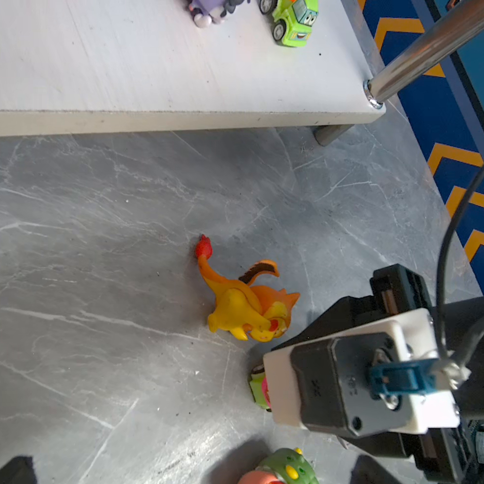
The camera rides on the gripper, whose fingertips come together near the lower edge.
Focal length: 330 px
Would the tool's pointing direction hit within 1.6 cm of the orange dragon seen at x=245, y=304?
no
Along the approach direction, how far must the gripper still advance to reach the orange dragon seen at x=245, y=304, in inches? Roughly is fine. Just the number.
5
